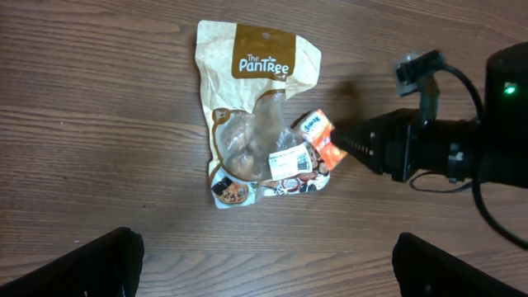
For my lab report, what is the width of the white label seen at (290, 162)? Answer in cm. 3.0
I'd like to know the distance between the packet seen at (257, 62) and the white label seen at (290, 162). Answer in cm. 11.6
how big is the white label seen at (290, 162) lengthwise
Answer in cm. 4.9
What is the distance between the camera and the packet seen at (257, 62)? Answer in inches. 11.4
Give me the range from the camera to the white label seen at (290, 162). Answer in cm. 30.7
